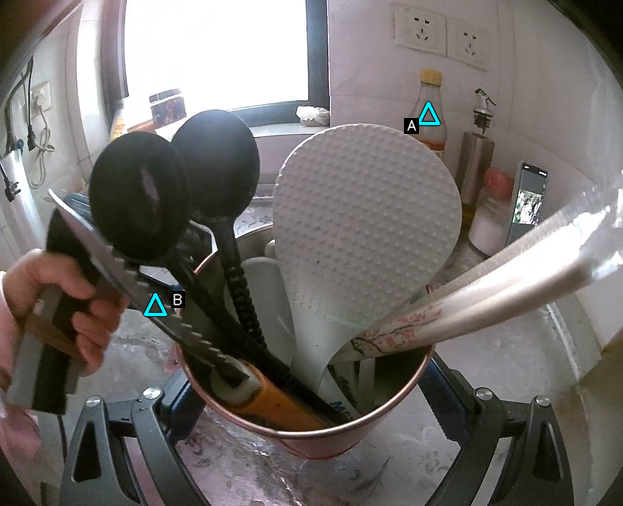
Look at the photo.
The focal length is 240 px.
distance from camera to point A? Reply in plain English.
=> Depth: 26.3 cm.
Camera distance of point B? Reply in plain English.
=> Approximately 4.9 cm.
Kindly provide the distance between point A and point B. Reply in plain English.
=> ~37.8 cm
